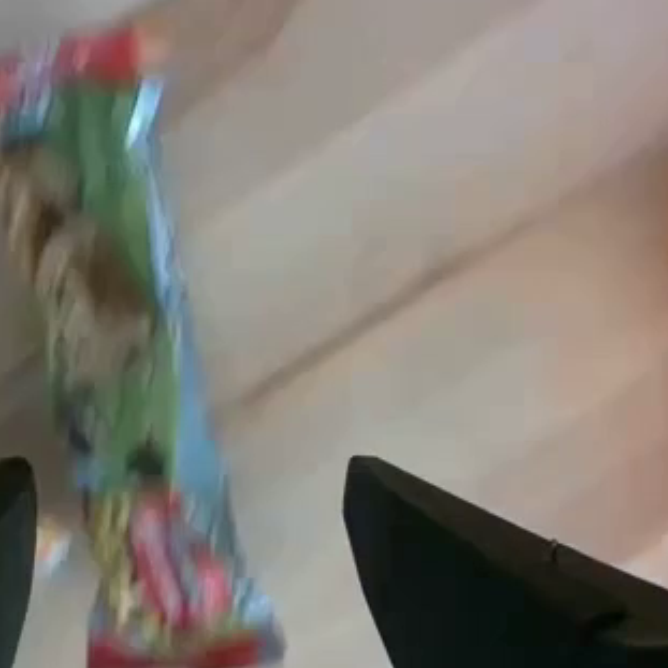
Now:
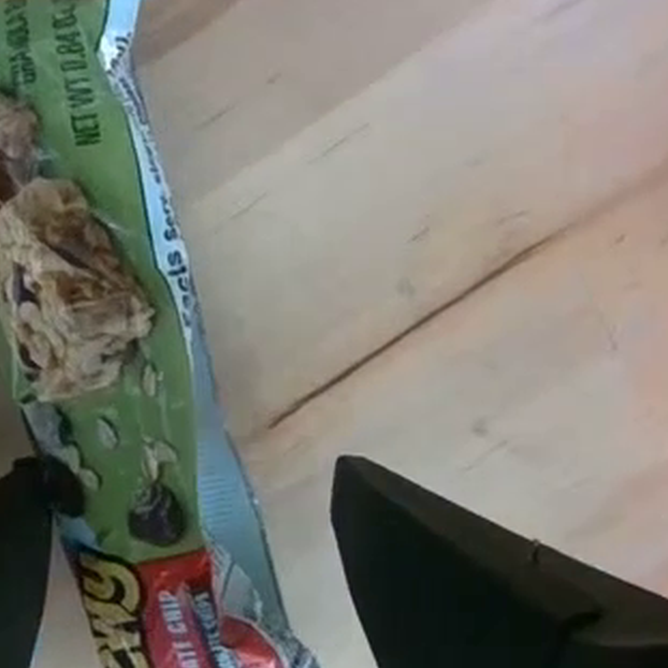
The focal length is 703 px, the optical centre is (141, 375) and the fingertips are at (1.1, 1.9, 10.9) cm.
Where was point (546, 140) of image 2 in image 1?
[467, 179]
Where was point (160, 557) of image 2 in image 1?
[146, 493]
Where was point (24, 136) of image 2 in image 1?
[69, 192]
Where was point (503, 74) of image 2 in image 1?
[433, 129]
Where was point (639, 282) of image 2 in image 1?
[543, 290]
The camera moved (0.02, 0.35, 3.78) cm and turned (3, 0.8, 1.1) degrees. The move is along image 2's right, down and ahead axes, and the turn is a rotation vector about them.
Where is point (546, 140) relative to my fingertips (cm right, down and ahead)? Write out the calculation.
In image 1: (467, 179)
Lens distortion: small
Without the rotation = (467, 179) rotated by (-3, -0.8, -1.1) degrees = (448, 213)
Shift in x = 448 − 546 = -98 px
Pixels from centre = 448 − 141 = 307 px
Depth = (focal length × move right − pixels from centre × move ahead) ÷ shift = (703 × 0.02 − 307 × 3.78) ÷ (-98) = (14.06 − 1160.46) ÷ (-98) = -1146.4 ÷ (-98) = 11.7 cm
Right of the camera = (x − centre x) × depth ÷ focal length = (546 − 141) × 11.7 ÷ 703 = 6.7 cm
Down from the camera = (y − centre y) × depth ÷ focal length = (140 − 375) × 11.7 ÷ 703 = -3.9 cm
From the fingertips = (right, down, depth) − fingertips = (6.7, -3.9, 11.7) − (1.1, 1.9, 10.9) = (5.6, -5.8, 0.8) cm
Between the fingers? no
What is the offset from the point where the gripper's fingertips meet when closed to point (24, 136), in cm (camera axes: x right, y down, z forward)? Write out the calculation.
In image 1: (69, 192)
Lens distortion: small
Without the rotation = (69, 192) rotated by (-3, -0.8, -1.1) degrees = (57, 232)
Shift in y = 232 − 136 = 96 px
Pixels from centre = 232 − 375 = -143 px
Depth = (focal length × move down − pixels from centre × move ahead) ÷ shift = (703 × 0.35 − (-143) × 3.78) ÷ 96 = (246.05 − (-540.54)) ÷ 96 = 786.59 ÷ 96 = 8.2 cm
Right of the camera = (x − centre x) × depth ÷ focal length = (24 − 141) × 8.2 ÷ 703 = -1.4 cm
Down from the camera = (y − centre y) × depth ÷ focal length = (136 − 375) × 8.2 ÷ 703 = -2.8 cm
From the fingertips = (right, down, depth) − fingertips = (-1.4, -2.8, 8.2) − (1.1, 1.9, 10.9) = (-2.5, -4.7, -2.7) cm
Between the fingers? no
